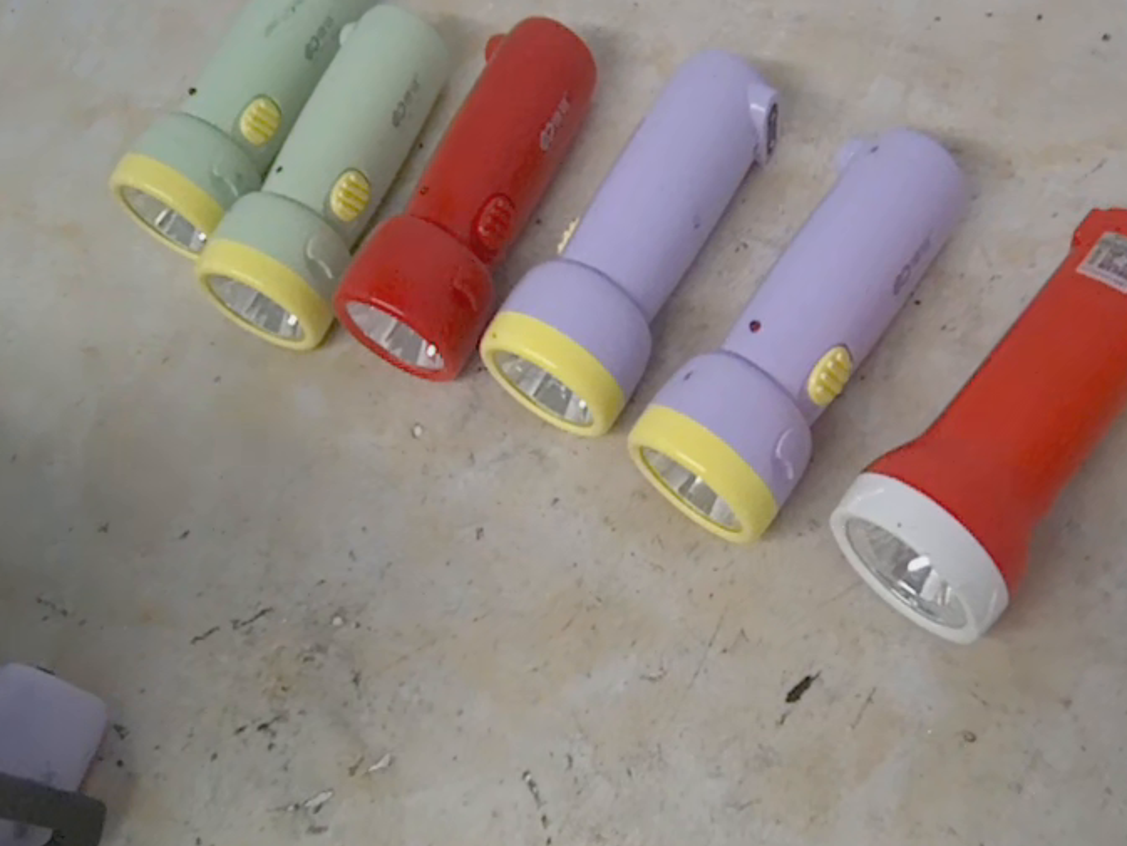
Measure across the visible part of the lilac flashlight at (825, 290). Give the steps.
Actual size ≈ 12.0 cm
Edge pixels: (679, 506), (929, 138)
Apparent size = √((929 - 679)² + (506 - 138)²) = 445 px
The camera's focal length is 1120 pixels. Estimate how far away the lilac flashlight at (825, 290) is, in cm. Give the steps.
Depth = focal length · actual size / apparent size = 1120 · 12.0 / 445 = 30.2 cm
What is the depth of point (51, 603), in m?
0.385
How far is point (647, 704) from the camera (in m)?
0.314
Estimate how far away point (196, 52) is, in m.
0.476
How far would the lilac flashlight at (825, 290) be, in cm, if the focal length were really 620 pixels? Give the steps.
Depth = focal length · actual size / apparent size = 620 · 12.0 / 445 = 16.7 cm
